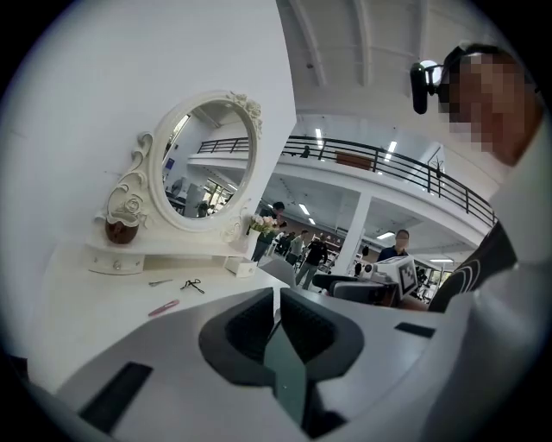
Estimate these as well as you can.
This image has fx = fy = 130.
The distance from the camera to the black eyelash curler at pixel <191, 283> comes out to 0.38m.
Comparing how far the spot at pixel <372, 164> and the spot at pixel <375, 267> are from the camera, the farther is the spot at pixel <372, 164>.
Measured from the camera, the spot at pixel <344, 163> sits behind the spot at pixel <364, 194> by 0.53m.
